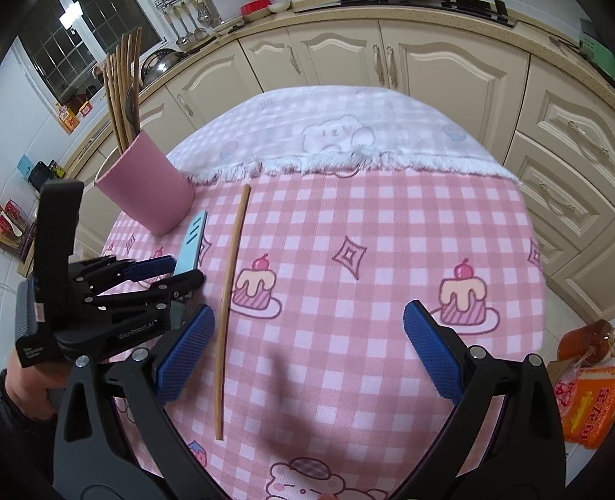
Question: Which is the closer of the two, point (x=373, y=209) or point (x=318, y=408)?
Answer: point (x=318, y=408)

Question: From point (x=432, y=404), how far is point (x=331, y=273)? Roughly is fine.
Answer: 115 mm

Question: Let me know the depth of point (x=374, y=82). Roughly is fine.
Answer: 633 mm

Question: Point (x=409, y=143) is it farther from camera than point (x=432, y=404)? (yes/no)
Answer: yes

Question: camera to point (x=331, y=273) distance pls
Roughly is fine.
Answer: 168 mm

